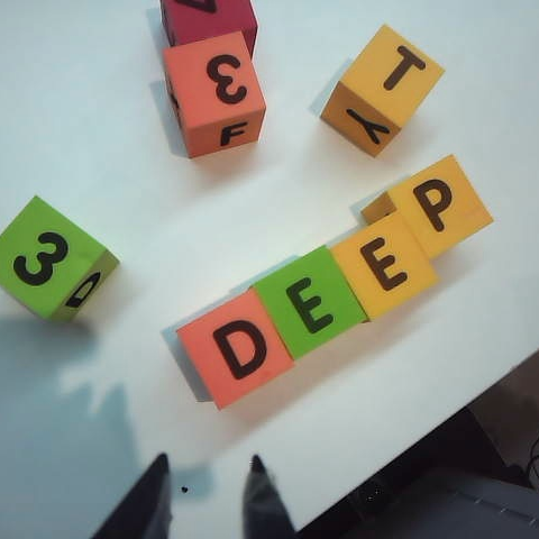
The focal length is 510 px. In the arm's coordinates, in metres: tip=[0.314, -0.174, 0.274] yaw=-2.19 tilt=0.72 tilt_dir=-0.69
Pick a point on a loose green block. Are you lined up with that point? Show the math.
Loose green block: pixel (48, 258)
Going straight down, the gripper lands at: (218, 409)
Error right in the picture ≈ -0.096 m
Error up in the picture ≈ 0.081 m
Picture right, in the arm's axes = (cos(yaw), sin(yaw)) = (cos(-2.19), sin(-2.19)) = (-0.580, -0.814)
Picture up, in the arm's axes = (-sin(yaw), cos(yaw)) = (0.814, -0.580)
Move = error right · picture right + error up · picture up = -0.096 · (-0.580, -0.814) + 0.081 · (0.814, -0.580) = (0.122, 0.031) m
Target = tip + move = (0.314, -0.174) + (0.122, 0.031) = (0.436, -0.143) m
Distance to move = √(0.122² + 0.031²) = 0.126 m
Lined up (within 0.02 m)? 0.126 ≥ 0.02, so no
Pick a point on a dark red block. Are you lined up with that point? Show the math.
Dark red block: pixel (210, 18)
Going straight down, the gripper lands at: (218, 409)
Error right in the picture ≈ -0.014 m
Error up in the picture ≈ 0.233 m
Picture right, in the arm's axes = (cos(yaw), sin(yaw)) = (cos(-2.19), sin(-2.19)) = (-0.580, -0.814)
Picture up, in the arm's axes = (-sin(yaw), cos(yaw)) = (0.814, -0.580)
Move = error right · picture right + error up · picture up = -0.014 · (-0.580, -0.814) + 0.233 · (0.814, -0.580) = (0.198, -0.124) m
Target = tip + move = (0.314, -0.174) + (0.198, -0.124) = (0.512, -0.298) m
Distance to move = √(0.198² + (-0.124)²) = 0.234 m
Lined up (within 0.02 m)? 0.234 ≥ 0.02, so no
